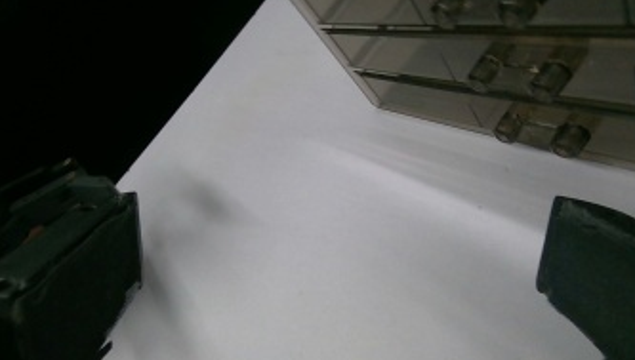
Tell me: the spot at pixel x=323, y=48 or the spot at pixel x=454, y=256, which is nearer the camera?
The spot at pixel x=454, y=256.

Guess how far the spot at pixel x=302, y=347 is from the lens. Give it in meters.
0.212 m.

What's the 3D distance the spot at pixel x=454, y=256 to the spot at pixel x=323, y=48 in meters?
0.240 m.

Compare the depth of the spot at pixel x=367, y=113 and the spot at pixel x=439, y=223. Which is farther?
The spot at pixel x=367, y=113.

What distance is there between the spot at pixel x=302, y=347 and the spot at pixel x=367, y=113 in meters?
0.153 m.

Checking: how far is the spot at pixel x=439, y=223 from the spot at pixel x=431, y=63 in meters?
0.075 m.

How far back from the lens is the spot at pixel x=534, y=229 in meters?
0.174 m.

